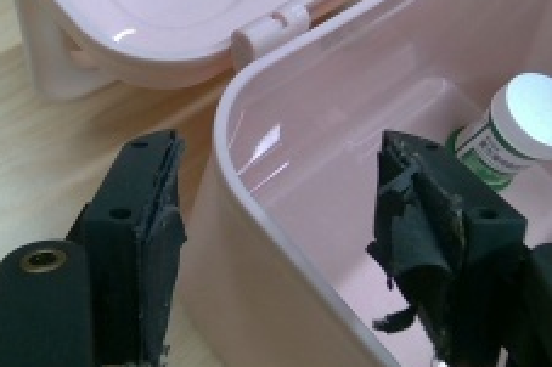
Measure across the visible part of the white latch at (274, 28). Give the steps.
Physical span ≈ 2.1 cm
Edge pixels: (232, 53), (305, 10)
Span in the image = √((305 - 232)² + (53 - 10)²) = 85 px
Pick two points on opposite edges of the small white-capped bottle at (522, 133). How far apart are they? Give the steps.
Physical span ≈ 3.5 cm
Edge pixels: (492, 101), (547, 159)
Span in the image = √((547 - 492)² + (159 - 101)²) = 80 px
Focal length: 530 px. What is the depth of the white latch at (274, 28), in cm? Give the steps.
Depth = focal length · physical span / span in the image = 530 · 2.1 / 85 = 13.1 cm
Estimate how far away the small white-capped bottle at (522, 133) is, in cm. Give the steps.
Depth = focal length · physical span / span in the image = 530 · 3.5 / 80 = 23.2 cm
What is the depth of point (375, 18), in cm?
15.2
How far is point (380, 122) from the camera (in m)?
0.287
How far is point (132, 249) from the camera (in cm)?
7.4
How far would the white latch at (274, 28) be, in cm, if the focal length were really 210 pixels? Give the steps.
Depth = focal length · physical span / span in the image = 210 · 2.1 / 85 = 5.2 cm
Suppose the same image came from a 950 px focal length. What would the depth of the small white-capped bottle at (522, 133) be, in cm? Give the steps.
Depth = focal length · physical span / span in the image = 950 · 3.5 / 80 = 41.6 cm
